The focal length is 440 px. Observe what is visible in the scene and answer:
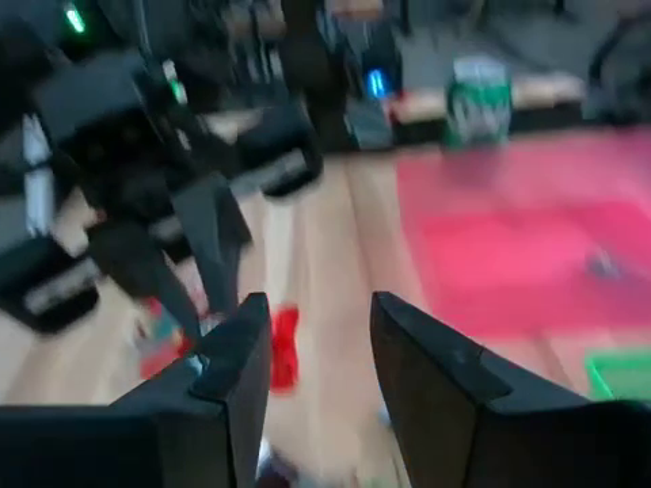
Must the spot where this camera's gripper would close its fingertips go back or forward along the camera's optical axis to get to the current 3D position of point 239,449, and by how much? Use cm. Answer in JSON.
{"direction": "back", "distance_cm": 4.4}

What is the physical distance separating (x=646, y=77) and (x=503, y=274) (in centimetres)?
296.5

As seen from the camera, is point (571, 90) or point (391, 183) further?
point (571, 90)

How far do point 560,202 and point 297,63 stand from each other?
326mm

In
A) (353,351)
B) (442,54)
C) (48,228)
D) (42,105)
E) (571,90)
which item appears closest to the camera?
(42,105)

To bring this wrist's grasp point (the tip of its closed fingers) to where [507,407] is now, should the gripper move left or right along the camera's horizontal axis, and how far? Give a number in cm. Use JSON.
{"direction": "right", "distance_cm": 2.2}

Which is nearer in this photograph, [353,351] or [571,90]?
[353,351]

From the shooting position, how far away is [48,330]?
23.1cm

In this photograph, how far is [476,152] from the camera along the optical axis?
1.463 ft

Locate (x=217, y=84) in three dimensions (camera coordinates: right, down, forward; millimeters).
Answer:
(-78, -115, 312)

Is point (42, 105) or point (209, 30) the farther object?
point (209, 30)

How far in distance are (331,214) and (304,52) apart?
187 mm

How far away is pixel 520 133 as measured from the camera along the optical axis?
0.58 meters

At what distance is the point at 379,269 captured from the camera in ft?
1.40

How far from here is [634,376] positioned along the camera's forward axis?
27.3 cm

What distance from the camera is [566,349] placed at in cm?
34.1

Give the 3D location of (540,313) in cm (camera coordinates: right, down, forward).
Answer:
(17.1, 5.6, 36.7)

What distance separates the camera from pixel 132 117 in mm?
195

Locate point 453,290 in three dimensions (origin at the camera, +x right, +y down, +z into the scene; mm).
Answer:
(111, 41, 397)

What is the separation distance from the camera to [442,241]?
44.9cm

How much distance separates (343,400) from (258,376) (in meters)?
0.26

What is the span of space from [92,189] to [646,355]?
31.9cm

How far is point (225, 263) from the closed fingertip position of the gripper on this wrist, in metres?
0.11

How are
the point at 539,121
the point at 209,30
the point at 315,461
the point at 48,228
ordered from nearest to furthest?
the point at 315,461
the point at 209,30
the point at 48,228
the point at 539,121

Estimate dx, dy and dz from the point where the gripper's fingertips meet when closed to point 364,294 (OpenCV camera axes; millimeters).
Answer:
(32, 27, 290)

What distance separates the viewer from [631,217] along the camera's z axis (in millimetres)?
454
